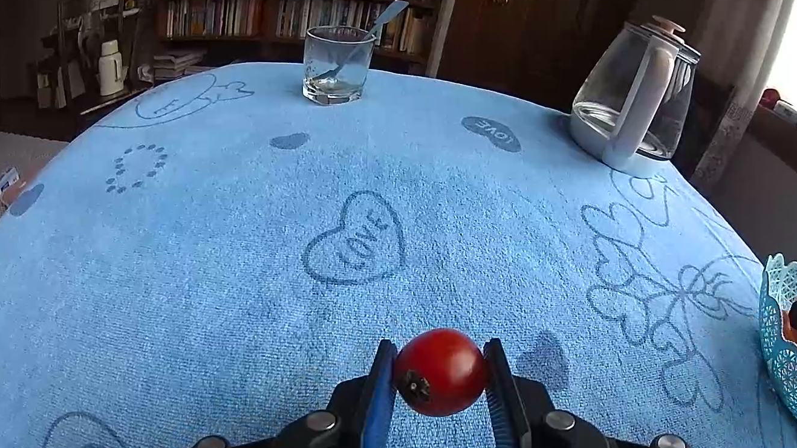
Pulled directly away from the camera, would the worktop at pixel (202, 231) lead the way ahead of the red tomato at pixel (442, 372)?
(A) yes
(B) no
(A) yes
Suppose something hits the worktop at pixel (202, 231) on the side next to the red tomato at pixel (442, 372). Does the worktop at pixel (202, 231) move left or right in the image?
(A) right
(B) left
(B) left
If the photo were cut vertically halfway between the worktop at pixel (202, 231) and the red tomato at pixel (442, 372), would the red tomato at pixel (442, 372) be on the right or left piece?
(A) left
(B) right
(B) right
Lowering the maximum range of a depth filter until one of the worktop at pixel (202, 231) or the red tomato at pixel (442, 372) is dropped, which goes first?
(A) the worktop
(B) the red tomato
(A) the worktop
